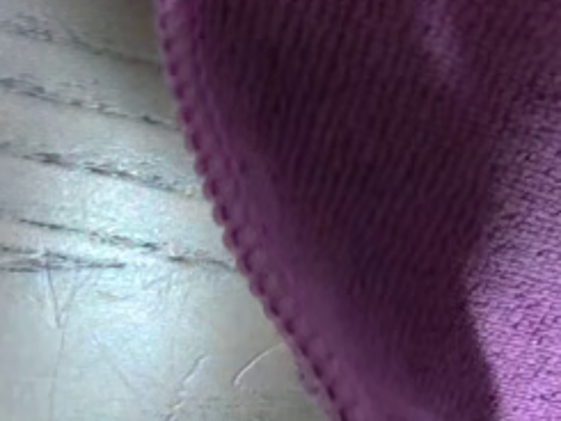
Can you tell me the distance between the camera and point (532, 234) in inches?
4.31

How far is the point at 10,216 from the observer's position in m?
0.11

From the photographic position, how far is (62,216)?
0.11 m

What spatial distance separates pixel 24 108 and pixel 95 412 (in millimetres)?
53

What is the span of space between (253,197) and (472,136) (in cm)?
3.2

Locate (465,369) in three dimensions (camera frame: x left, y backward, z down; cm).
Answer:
(-3.1, -11.9, 2.6)

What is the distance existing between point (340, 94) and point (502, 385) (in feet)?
0.19

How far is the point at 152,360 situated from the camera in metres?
0.12

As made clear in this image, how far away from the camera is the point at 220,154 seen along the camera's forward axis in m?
0.10

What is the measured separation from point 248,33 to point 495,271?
0.167 ft

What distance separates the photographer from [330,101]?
0.10 m

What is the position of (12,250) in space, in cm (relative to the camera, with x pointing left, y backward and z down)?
(3.6, -11.1, 0.6)

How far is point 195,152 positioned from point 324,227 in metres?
0.02

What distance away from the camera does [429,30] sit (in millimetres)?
96

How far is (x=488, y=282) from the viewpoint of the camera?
11.3 cm

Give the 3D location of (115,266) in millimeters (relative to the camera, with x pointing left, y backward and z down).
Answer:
(23, -113, 8)

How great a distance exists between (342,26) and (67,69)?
3.4cm

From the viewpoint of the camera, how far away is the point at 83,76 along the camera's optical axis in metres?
0.10
